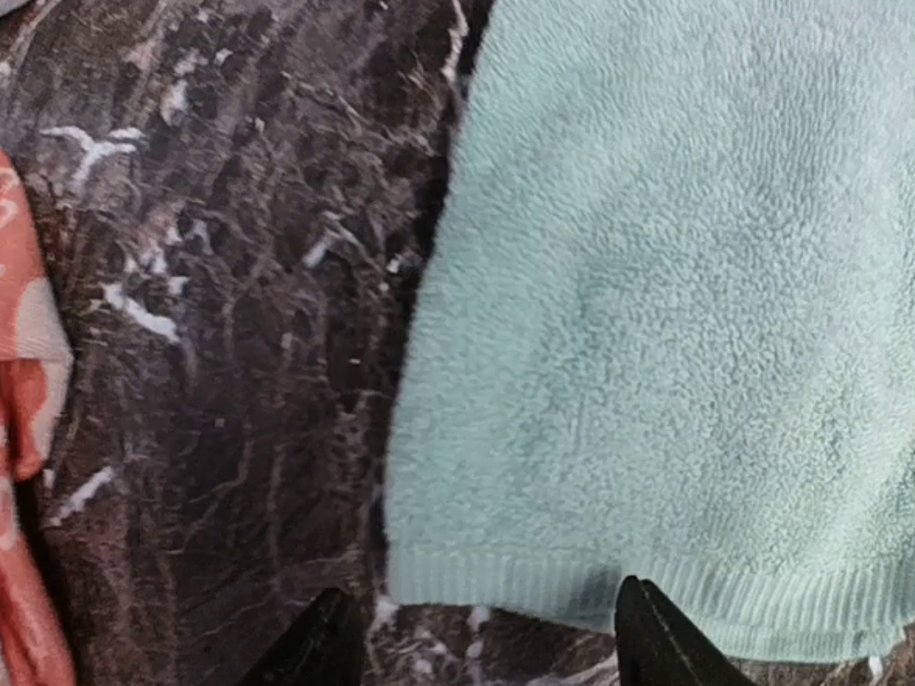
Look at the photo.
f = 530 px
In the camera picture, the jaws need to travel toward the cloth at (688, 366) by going up.
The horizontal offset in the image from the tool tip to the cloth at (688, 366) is 3.6 centimeters to the right.
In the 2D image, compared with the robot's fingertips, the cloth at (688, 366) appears higher.
